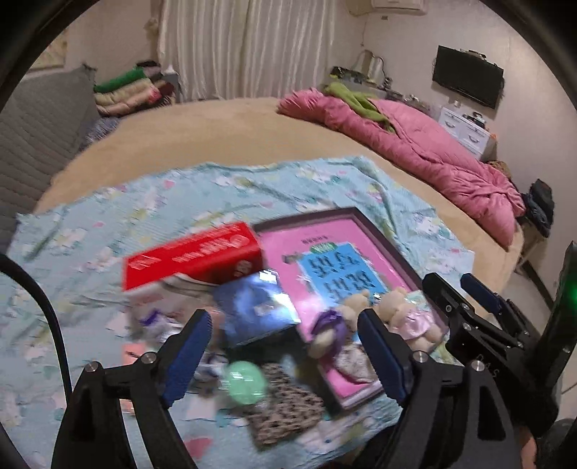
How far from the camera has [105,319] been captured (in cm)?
24.2

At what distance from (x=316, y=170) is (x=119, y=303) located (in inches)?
22.55

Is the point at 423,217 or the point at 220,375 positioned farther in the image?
the point at 423,217

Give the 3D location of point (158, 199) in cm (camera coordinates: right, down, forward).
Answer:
(-29.8, -12.4, 44.5)

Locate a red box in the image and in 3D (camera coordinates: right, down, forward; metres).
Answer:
(195, 253), at (-0.107, 0.001, 0.246)

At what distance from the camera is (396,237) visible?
39.8cm

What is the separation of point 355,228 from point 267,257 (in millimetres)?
197

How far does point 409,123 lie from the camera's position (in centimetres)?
82.6

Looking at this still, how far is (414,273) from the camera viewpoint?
330mm

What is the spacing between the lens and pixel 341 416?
200 mm

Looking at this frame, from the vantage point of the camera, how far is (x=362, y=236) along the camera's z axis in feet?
1.37

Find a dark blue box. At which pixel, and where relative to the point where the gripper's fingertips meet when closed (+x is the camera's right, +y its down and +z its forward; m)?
[256,310], offset (-0.031, 0.027, 0.097)

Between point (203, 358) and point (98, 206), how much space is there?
501mm

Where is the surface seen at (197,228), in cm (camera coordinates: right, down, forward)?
(-16.8, -4.5, 39.5)

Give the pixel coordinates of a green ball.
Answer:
(245, 382)

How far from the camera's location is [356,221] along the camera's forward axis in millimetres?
440

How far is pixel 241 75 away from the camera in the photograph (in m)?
2.04

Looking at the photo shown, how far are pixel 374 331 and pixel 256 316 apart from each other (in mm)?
150

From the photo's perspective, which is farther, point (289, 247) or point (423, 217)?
point (423, 217)

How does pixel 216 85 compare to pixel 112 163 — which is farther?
pixel 216 85
